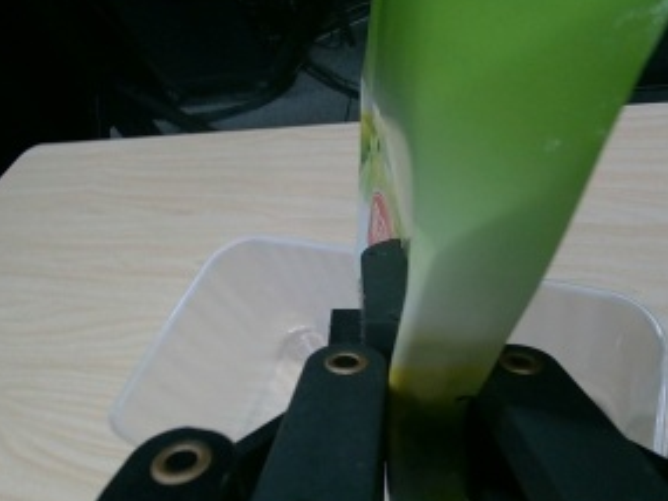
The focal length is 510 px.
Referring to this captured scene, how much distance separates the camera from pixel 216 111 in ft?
5.820

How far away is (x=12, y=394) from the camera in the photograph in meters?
0.422

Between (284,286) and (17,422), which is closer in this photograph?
(284,286)

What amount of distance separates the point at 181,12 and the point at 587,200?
1.525m

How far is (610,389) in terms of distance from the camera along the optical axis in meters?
0.249

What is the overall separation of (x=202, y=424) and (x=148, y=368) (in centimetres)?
5.7

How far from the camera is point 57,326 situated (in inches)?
17.88

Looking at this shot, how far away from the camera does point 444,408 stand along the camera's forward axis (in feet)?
0.236

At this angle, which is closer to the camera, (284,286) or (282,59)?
(284,286)

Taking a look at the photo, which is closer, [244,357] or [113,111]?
[244,357]

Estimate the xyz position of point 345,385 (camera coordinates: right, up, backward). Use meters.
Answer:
(0.002, -0.018, -0.068)

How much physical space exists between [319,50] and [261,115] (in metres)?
0.347

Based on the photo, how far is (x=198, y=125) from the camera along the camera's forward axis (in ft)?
5.670

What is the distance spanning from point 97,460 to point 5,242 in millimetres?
325

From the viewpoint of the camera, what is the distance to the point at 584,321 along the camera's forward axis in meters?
0.225

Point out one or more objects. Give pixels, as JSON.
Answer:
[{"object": "green bag", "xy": [495, 169]}, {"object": "clear bin", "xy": [214, 333]}]

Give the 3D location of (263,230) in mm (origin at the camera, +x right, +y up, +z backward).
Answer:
(-59, 17, -440)

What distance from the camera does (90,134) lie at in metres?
1.580
